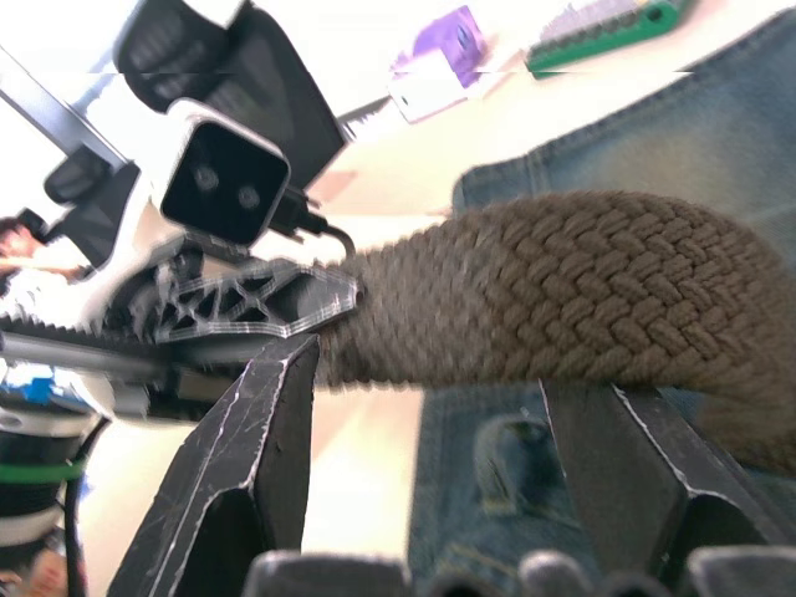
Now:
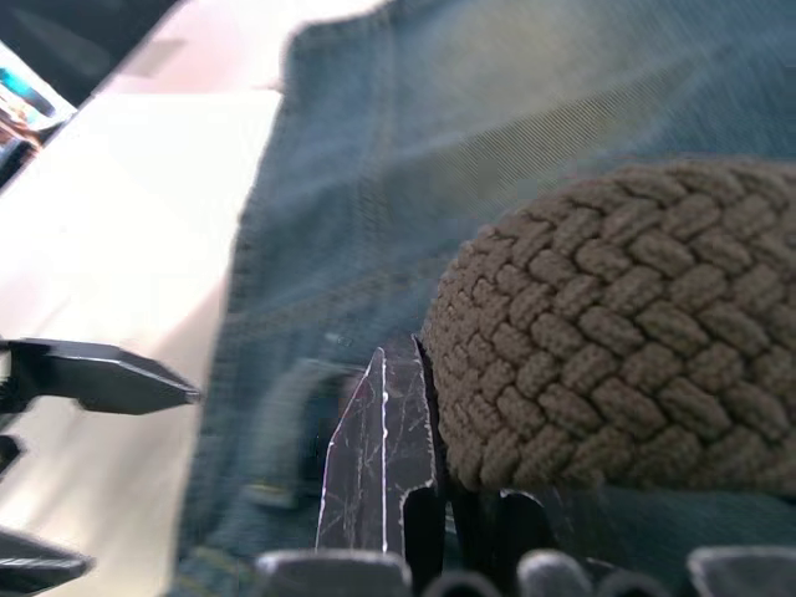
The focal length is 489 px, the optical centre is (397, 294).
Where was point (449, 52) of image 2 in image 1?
[600, 189]
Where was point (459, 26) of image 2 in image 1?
[606, 168]
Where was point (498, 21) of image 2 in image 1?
[640, 164]
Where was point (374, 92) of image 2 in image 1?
hidden
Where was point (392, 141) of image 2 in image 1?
hidden
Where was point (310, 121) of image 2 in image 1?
hidden
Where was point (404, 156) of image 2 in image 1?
hidden
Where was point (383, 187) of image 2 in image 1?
hidden
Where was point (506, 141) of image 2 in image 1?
hidden
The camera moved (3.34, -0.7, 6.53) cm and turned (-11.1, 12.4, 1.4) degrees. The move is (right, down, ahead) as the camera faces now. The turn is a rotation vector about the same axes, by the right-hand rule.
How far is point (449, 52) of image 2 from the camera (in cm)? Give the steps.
Match in image 1: (600, 189)
Lens distortion: small
Corrected for the turn = (600, 189) rotated by (11.1, -12.4, -1.4) degrees = (489, 91)
Disparity in x = 489 - 449 = 40 px
Pixels from centre = 489 - 397 = 92 px
Depth = (focal length * move right - pixels from centre * move ahead) / disparity = (489 * 3.34 - 92 * 6.53) / 40 = (1633.26 - 600.76) / 40 = 1032.5 / 40 = 25.8 cm
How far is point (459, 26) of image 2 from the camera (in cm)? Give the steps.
Match in image 1: (606, 168)
Lens distortion: small
Corrected for the turn = (606, 168) rotated by (11.1, -12.4, -1.4) degrees = (495, 69)
Disparity in y = 69 - 26 = 43 px
Pixels from centre = 69 - 294 = -225 px
Depth = (focal length * move down - pixels from centre * move ahead) / disparity = (489 * (-0.7) - (-225) * 6.53) / 43 = (-342.3 - (-1469.25)) / 43 = 1126.95 / 43 = 26.2 cm
